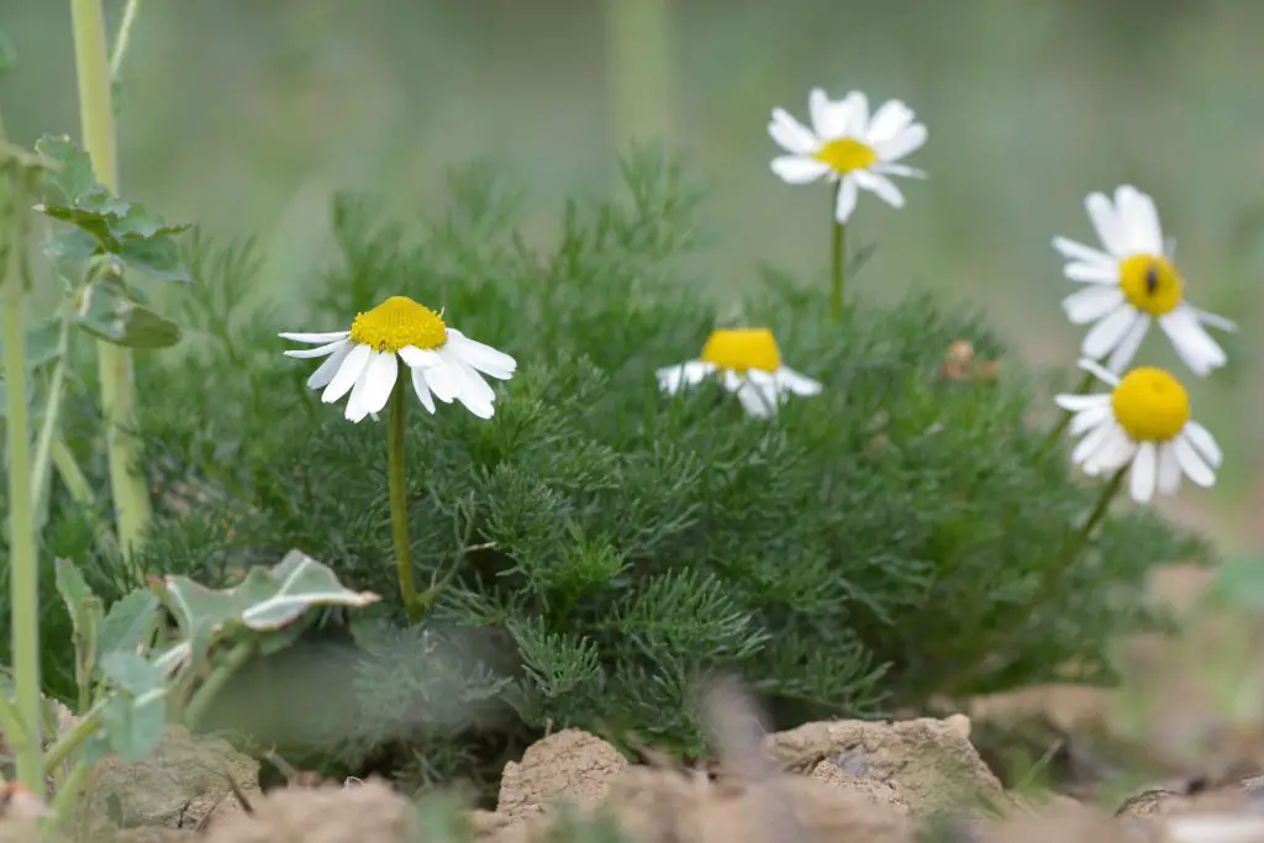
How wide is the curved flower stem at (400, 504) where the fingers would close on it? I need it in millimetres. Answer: 2 mm
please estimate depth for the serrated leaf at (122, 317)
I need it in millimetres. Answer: 317 mm
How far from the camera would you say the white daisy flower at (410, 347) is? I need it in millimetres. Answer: 313 mm
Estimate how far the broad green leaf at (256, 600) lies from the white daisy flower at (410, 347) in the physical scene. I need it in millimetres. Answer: 41 mm
